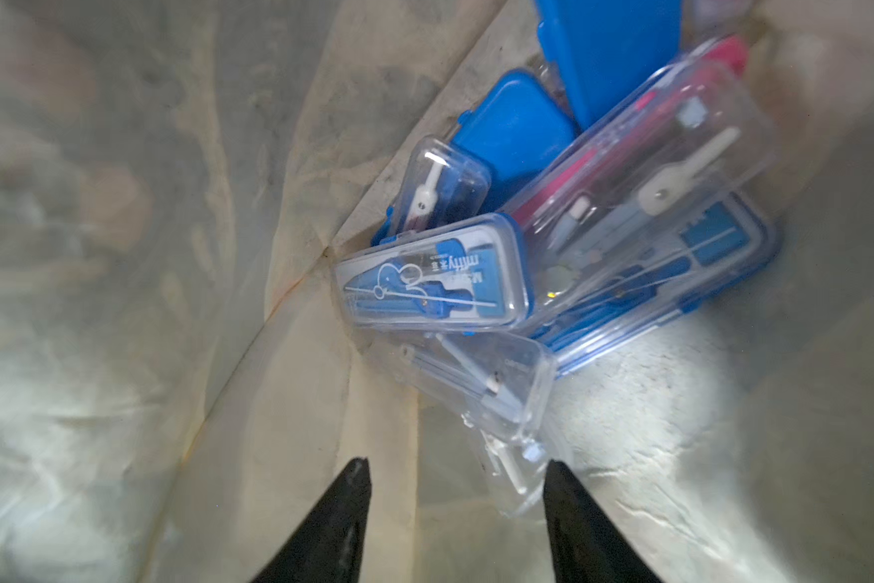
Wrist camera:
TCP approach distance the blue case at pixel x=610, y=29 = 0.092m.
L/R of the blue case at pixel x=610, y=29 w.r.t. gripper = Right.
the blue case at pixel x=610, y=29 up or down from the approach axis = Up.
